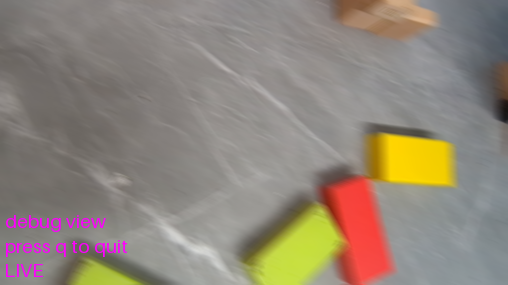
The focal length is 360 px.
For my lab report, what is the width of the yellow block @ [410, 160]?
31 mm wide.
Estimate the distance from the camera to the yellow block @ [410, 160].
About 250 mm.
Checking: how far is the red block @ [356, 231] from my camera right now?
Estimated at 231 mm.
